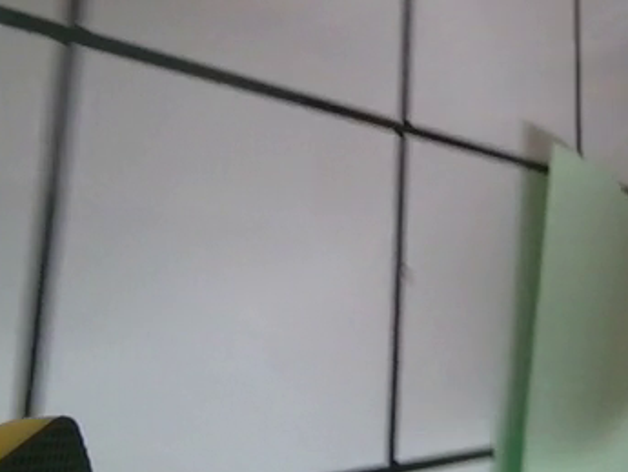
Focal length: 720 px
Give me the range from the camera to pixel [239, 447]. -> 17.8 cm.
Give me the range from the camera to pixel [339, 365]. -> 19.8 cm.
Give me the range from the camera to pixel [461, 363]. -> 22.9 cm.
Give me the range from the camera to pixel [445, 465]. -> 22.2 cm.
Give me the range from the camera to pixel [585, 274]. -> 27.7 cm.
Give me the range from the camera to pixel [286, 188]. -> 19.0 cm.
